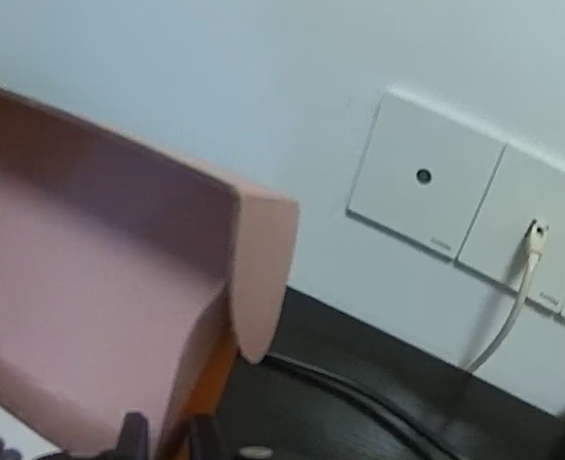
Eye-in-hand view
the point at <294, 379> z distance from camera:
35 cm
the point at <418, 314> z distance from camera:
42 cm
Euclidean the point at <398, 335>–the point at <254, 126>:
19 cm
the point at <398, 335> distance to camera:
43 cm
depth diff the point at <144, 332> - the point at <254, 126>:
-23 cm
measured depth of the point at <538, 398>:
40 cm
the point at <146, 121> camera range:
44 cm
